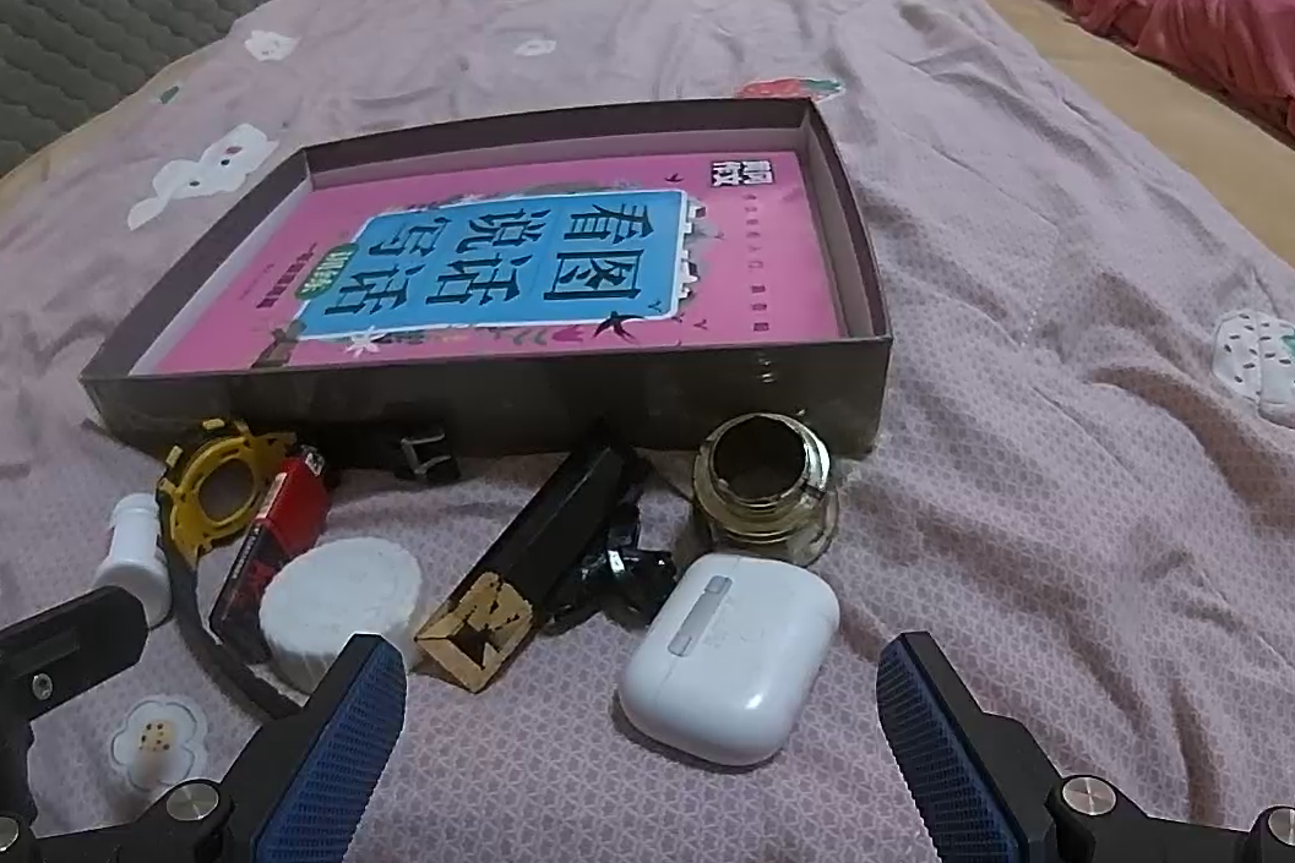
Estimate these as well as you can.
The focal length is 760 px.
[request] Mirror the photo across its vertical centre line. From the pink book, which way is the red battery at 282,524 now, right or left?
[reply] right
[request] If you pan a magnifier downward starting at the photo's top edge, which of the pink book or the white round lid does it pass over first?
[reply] the pink book
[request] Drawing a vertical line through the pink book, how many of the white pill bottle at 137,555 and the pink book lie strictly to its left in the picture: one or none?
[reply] one
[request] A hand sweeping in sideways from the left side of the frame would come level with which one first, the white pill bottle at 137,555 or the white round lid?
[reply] the white pill bottle
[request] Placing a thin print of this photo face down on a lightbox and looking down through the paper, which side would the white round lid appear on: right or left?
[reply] right
